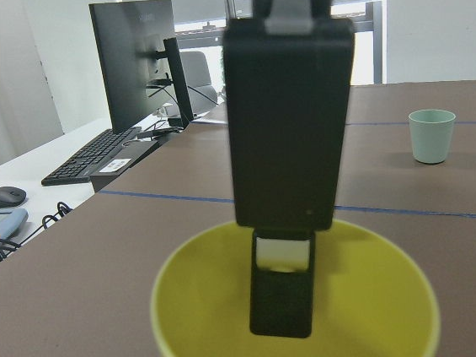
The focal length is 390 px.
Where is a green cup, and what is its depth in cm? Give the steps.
Location: (431, 125)
Opposite edges: (432, 109), (432, 163)
Size in the image = 163 − 109 = 54 px
Real size ≈ 10.3 cm
Depth = focal length × real size ÷ size in the image = 390 × 10.3 ÷ 54 = 74.4 cm
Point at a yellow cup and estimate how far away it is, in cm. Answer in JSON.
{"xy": [376, 308], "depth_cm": 15.7}
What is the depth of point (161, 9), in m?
1.250
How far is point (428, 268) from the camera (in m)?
0.469
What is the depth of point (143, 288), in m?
0.497
